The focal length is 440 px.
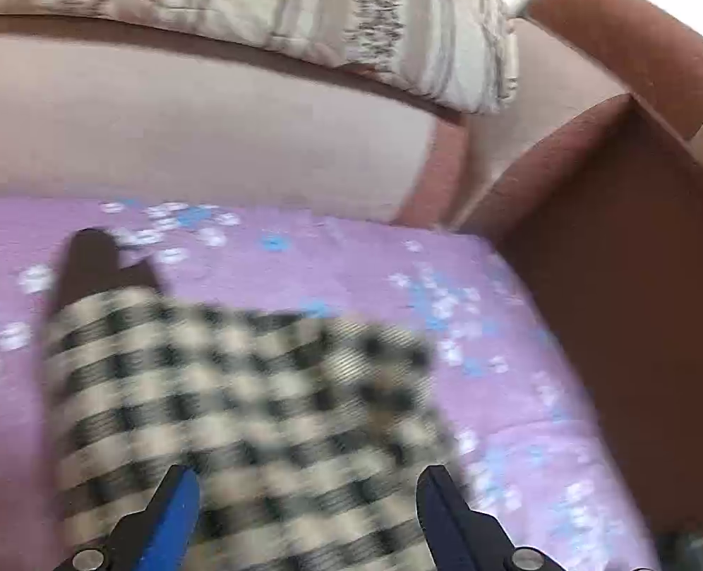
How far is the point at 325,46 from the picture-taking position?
38.1 cm

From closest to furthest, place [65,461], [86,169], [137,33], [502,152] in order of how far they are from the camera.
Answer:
[65,461]
[137,33]
[86,169]
[502,152]

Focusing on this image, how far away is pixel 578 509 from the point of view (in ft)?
1.248

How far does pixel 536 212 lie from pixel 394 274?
34.9cm

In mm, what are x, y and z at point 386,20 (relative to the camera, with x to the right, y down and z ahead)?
(43, -283, 400)

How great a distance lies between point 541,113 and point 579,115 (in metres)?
0.060

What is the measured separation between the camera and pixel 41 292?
26.9 centimetres

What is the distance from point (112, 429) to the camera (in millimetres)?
175

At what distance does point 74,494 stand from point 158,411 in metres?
0.061

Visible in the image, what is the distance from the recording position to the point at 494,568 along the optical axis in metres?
0.066

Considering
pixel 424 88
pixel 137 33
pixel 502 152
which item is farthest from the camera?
pixel 502 152

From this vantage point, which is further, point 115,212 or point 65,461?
point 115,212

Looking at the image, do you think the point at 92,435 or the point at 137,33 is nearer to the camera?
the point at 92,435

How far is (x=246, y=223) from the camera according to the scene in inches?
17.18

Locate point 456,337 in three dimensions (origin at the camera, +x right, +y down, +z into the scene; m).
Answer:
(0.115, 0.054, 0.463)

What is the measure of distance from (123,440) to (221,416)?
5.2cm

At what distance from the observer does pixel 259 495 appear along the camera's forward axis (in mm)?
189

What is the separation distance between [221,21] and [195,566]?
0.403 m

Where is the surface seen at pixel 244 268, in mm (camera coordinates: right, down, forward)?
(-96, -17, 386)

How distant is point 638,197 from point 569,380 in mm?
303

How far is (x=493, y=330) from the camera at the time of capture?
1.686 feet

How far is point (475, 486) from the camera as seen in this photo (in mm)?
337

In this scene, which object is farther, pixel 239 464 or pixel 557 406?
pixel 557 406
